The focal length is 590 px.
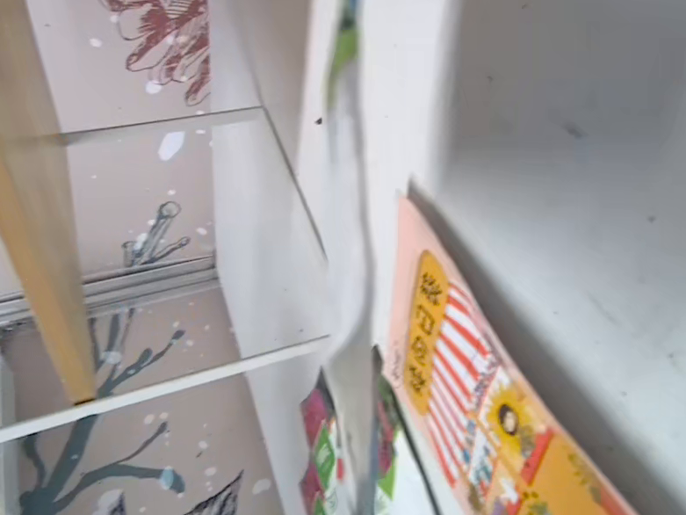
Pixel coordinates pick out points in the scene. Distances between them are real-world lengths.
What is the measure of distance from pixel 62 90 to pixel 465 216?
0.641m

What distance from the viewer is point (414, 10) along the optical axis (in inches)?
8.94

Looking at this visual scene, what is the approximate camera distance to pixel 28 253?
0.751 ft

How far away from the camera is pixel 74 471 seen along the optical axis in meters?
0.847

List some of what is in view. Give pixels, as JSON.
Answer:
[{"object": "seed bag", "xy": [350, 224]}]

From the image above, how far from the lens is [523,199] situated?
0.614 feet

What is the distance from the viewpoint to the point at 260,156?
521 millimetres

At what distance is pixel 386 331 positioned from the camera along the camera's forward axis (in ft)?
1.043

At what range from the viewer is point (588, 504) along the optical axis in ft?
0.608

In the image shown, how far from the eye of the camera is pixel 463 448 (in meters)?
0.257

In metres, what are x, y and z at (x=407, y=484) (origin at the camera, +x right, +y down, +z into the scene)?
(0.035, 0.113, 0.322)

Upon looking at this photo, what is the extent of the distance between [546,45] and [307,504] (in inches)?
20.21

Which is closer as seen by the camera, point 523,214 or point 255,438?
point 523,214

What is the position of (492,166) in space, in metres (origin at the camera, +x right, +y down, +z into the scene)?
(0.051, -0.029, 0.199)

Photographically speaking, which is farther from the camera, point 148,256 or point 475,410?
point 148,256

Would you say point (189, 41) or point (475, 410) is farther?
point (189, 41)

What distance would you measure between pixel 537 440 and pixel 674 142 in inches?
4.33

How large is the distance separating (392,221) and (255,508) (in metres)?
0.675
